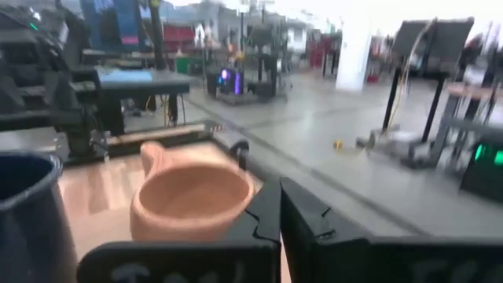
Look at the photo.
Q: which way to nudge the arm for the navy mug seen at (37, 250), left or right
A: left
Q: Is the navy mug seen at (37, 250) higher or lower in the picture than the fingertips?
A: lower
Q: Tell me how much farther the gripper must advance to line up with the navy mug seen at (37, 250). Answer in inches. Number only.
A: 0.8
